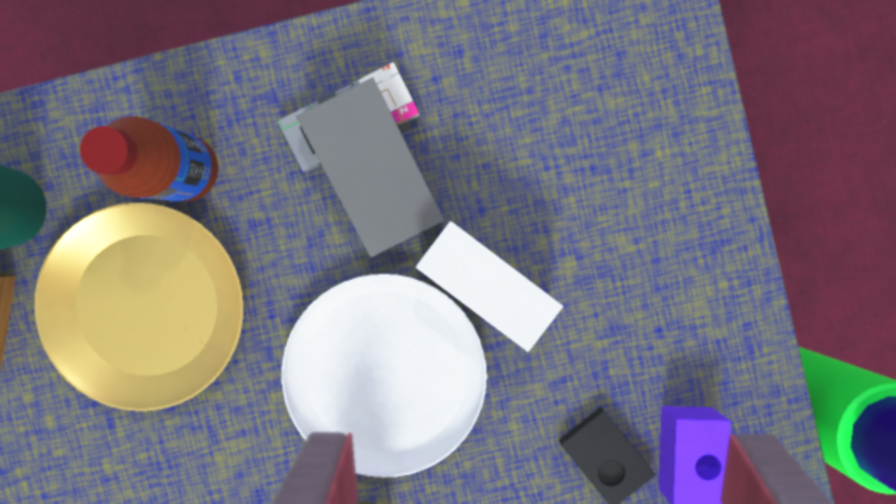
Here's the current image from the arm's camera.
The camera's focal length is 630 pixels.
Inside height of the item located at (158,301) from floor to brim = 1.3 cm
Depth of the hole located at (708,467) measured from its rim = 1.7 cm
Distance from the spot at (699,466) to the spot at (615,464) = 6.5 cm
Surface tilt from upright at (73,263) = 64 deg
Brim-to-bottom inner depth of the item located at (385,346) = 1.4 cm
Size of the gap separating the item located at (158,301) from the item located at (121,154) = 0.6 cm
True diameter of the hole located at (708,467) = 2.1 cm
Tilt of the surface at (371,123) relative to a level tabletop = 8 deg
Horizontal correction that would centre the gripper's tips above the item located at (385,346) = 10.4 cm
